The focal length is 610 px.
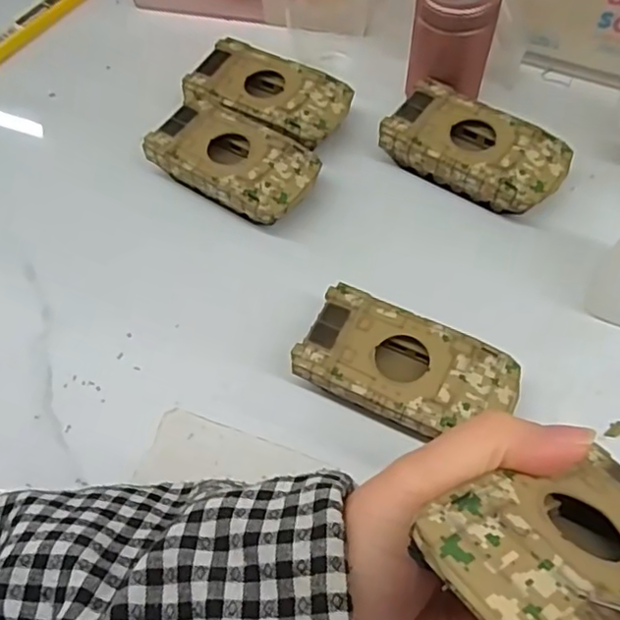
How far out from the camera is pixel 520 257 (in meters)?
0.343

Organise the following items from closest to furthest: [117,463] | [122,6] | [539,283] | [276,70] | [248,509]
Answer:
[248,509] < [117,463] < [539,283] < [276,70] < [122,6]

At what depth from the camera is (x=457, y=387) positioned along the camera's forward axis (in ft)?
0.899

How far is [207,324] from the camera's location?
0.322 meters

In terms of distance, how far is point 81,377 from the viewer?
12.08 inches

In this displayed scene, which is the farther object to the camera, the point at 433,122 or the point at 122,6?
the point at 122,6

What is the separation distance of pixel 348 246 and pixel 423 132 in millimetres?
75

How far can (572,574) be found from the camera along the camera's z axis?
0.470 ft

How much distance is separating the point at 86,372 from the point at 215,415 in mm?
73

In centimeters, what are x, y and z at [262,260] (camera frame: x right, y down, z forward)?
(-2.6, -2.5, 33.9)

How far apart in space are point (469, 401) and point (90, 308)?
20.2 centimetres

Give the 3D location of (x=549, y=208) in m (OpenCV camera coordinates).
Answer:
(0.132, -0.054, 0.358)

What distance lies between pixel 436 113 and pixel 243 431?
0.682ft

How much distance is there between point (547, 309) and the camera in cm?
32.4

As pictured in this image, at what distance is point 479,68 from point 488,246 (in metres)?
0.112

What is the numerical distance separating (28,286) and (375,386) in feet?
0.664

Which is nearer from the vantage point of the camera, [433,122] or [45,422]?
[45,422]

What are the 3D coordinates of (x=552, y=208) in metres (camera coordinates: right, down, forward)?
(0.133, -0.054, 0.358)

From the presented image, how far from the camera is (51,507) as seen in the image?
204 millimetres

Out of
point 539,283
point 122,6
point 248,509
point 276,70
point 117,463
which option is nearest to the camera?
point 248,509

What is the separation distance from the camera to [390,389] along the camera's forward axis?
0.902 ft

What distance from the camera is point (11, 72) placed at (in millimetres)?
440

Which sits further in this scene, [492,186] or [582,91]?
[582,91]
